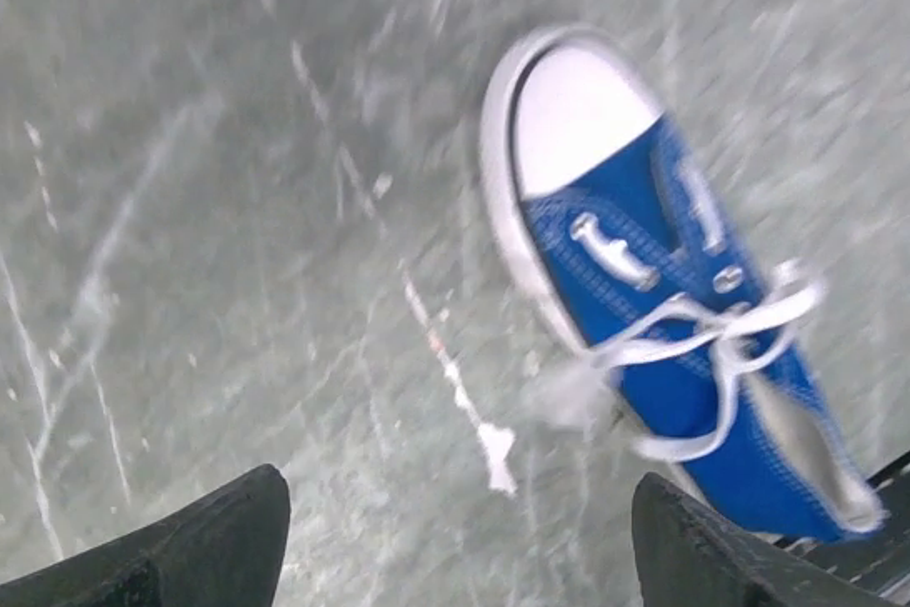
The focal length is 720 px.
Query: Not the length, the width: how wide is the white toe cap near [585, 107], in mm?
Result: Close to 54 mm.
